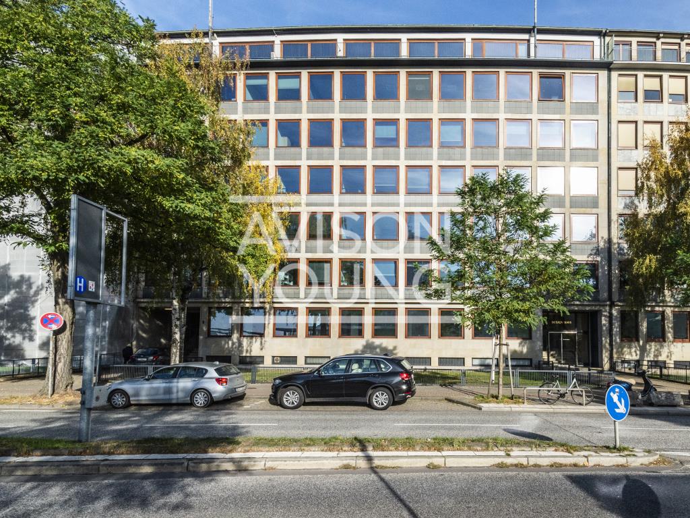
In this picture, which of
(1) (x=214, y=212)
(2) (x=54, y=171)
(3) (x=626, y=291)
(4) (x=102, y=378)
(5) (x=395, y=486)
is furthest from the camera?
(3) (x=626, y=291)

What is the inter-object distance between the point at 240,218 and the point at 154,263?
4.31m

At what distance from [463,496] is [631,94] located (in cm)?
3387

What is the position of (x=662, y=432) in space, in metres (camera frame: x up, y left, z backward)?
(-4.40, -8.07, -12.67)

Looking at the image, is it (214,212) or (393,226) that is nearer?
(214,212)

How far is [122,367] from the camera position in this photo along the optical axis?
22.0m

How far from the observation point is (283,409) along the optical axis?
16.6m

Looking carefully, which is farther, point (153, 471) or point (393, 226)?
point (393, 226)

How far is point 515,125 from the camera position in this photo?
3278 cm

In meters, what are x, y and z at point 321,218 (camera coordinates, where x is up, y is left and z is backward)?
(2.67, 1.57, -32.66)

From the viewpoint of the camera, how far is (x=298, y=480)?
27.0 ft

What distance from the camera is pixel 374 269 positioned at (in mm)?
32438

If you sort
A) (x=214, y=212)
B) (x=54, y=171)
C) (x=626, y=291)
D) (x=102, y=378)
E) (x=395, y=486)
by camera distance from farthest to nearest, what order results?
(x=626, y=291)
(x=102, y=378)
(x=214, y=212)
(x=54, y=171)
(x=395, y=486)

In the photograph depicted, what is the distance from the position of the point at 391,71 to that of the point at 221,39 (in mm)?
12274

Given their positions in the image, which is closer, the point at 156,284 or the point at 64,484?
the point at 64,484

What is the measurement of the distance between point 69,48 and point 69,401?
38.7ft

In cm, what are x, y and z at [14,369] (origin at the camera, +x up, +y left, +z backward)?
(-610, 1830, -2756)

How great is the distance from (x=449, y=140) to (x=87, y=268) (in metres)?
26.9

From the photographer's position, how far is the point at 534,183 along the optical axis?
106 ft

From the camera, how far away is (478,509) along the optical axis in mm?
6980

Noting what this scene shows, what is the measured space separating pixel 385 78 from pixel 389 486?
29881 millimetres

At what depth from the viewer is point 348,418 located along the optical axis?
48.5ft

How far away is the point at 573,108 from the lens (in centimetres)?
3272
